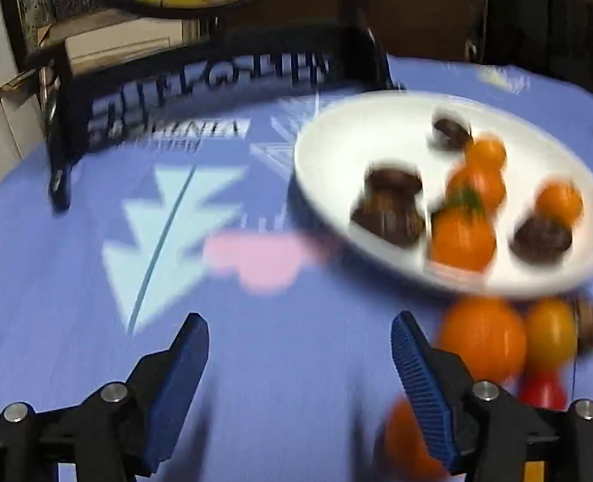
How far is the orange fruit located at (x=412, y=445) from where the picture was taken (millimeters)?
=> 119 mm
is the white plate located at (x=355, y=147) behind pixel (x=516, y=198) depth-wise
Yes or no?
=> Yes
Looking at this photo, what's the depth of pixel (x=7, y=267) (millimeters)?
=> 227 mm
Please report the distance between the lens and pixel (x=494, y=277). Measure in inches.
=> 8.0 in
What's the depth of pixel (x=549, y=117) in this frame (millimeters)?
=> 393 mm
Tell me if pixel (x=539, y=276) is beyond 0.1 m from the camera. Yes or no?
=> Yes
